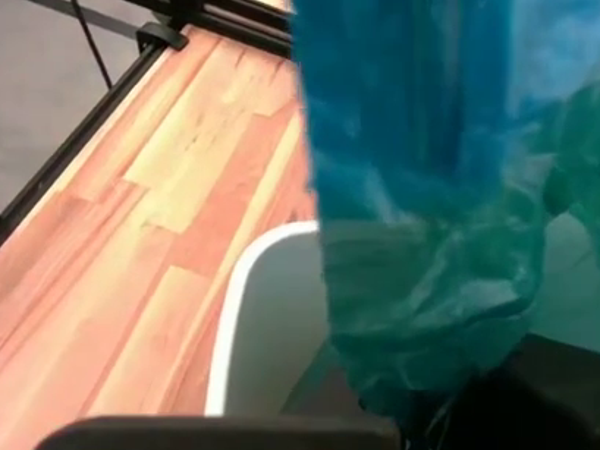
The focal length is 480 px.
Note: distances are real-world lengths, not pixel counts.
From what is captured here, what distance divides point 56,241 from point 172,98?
0.219 meters

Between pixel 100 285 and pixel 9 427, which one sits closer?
pixel 9 427

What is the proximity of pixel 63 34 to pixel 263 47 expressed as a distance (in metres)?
1.464

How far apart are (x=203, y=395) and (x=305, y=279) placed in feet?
0.881

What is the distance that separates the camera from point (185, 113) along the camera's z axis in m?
0.581

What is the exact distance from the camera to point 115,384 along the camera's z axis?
405 millimetres

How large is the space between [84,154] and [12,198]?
79 millimetres

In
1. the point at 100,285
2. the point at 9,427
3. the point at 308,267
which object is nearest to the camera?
the point at 308,267

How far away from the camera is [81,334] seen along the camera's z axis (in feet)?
1.391

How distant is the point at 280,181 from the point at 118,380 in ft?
0.853

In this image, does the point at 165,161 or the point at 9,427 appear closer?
the point at 9,427

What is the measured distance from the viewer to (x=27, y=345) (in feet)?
1.359

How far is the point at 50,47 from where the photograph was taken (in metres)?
1.771

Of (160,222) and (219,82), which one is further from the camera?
(219,82)

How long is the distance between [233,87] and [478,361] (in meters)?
0.598

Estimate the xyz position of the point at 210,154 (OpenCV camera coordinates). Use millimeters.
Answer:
(-99, -79, 553)

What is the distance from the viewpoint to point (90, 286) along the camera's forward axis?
1.473ft

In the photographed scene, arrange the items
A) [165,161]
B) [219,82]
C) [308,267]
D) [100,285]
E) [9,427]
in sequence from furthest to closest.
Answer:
1. [219,82]
2. [165,161]
3. [100,285]
4. [9,427]
5. [308,267]

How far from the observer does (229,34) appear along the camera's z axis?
0.667m

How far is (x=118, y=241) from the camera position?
47.7 centimetres

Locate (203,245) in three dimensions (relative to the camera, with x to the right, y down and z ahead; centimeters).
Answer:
(-9.4, 2.1, 48.8)

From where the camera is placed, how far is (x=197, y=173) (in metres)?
0.535

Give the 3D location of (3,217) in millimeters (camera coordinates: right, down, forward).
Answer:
(-271, -7, 473)
